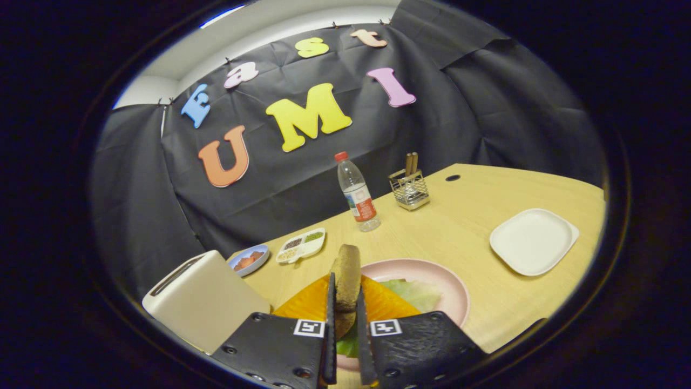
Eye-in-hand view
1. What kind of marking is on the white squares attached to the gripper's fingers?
They carry black, blocky patterns like those of a square code marker.
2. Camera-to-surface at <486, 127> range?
~67.9 cm
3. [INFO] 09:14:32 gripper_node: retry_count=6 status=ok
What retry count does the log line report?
6 retries
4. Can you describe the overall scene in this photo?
A gripper holds a brownish piece of something over a plate on a light table set with dishes, a bottle and a small wire basket. Behind the table hangs a dark cloth backdrop decorated with colourful letters. The view is round, with black around the edges.
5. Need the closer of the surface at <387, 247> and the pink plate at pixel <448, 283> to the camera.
the pink plate at pixel <448, 283>
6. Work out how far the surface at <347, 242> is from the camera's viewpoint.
~43.1 cm
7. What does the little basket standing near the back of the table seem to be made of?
Metal wire
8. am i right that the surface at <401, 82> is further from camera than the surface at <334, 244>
yes
